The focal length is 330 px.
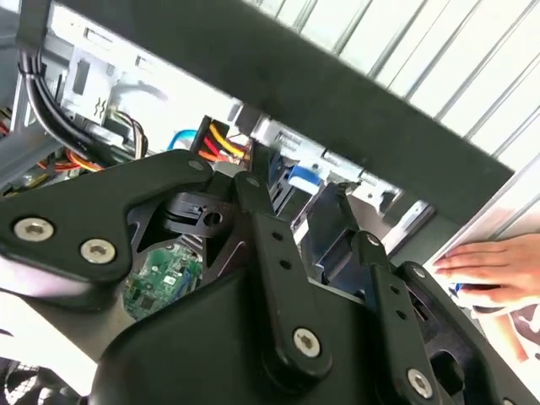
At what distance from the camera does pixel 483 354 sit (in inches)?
3.42

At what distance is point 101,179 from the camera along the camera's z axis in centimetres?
8.2

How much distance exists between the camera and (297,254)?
0.285 feet

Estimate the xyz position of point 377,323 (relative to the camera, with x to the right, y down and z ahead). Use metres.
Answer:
(0.026, 0.030, 0.080)

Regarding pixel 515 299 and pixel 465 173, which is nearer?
pixel 465 173

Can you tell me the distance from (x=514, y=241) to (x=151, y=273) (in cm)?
42.9

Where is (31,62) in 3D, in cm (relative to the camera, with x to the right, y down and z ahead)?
(-12.2, -7.1, 17.0)

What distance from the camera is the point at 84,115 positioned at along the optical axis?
0.266 m

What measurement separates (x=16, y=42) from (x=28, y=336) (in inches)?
5.23

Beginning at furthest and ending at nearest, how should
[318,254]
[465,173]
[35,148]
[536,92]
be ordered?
[536,92] > [35,148] > [465,173] > [318,254]

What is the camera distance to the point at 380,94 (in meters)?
0.143

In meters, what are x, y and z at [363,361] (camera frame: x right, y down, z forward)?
(0.021, 0.036, 0.074)

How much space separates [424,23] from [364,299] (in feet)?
0.917

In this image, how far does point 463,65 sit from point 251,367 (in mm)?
334

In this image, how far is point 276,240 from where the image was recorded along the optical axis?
87 mm

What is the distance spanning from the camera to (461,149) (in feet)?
0.508

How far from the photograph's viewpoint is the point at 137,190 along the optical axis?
0.085 meters

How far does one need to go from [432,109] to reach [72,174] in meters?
0.361

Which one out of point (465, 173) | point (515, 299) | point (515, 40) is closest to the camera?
point (465, 173)

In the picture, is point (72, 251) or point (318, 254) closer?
point (72, 251)

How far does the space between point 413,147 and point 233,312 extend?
0.403 feet

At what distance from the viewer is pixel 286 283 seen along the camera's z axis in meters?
0.075

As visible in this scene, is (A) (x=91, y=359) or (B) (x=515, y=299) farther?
(B) (x=515, y=299)
